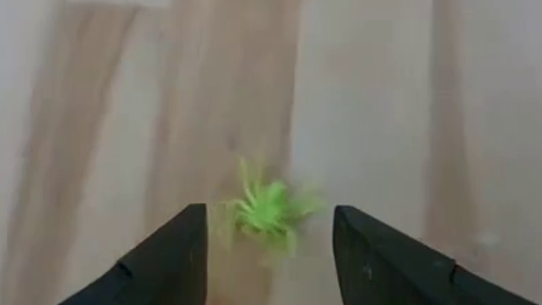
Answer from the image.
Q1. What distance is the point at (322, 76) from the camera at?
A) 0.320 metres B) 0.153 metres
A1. B

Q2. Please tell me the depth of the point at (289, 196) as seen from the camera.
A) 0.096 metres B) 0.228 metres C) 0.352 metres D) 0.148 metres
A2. D

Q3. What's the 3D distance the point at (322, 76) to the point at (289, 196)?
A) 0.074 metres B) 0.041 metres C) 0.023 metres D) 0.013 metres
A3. B

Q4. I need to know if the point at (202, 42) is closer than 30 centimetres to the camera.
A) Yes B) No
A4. A

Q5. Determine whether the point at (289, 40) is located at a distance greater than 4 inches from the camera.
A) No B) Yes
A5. B

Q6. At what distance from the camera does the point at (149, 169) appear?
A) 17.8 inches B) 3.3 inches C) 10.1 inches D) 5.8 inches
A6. D

